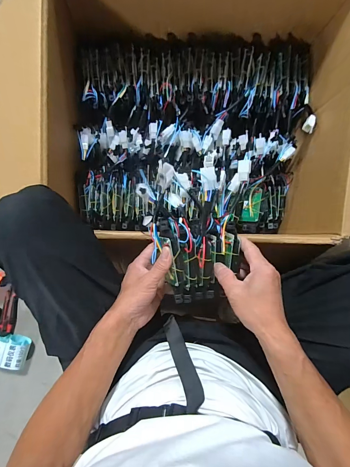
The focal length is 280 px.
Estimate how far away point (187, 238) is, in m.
0.407
